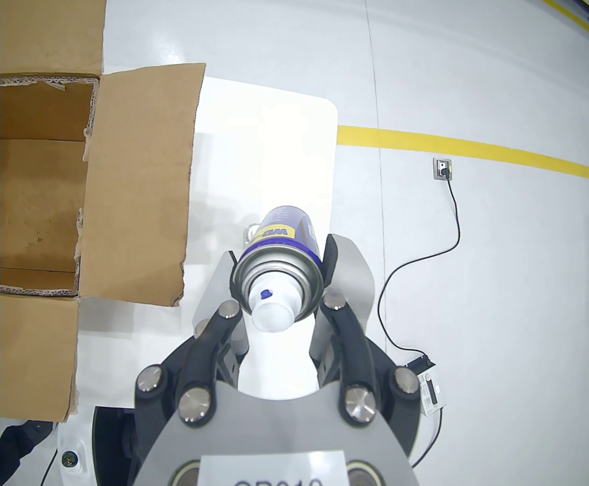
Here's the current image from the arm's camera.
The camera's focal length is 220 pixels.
Operator: Depth to the table near column 256, row 137, please. Answer in cm. No need to be exact.
Robot: about 41 centimeters
Operator: is the point at column 260, row 314 more distant from the lens than the point at column 163, row 390
Robot: yes
Operator: Estimate the distance from the camera to the point at column 478, row 95. Answer in cm. No need to be exact.
Robot: about 128 centimeters
Operator: Camera-to-point at column 263, row 14 range (cm)? No need to be exact.
Robot: about 107 centimeters
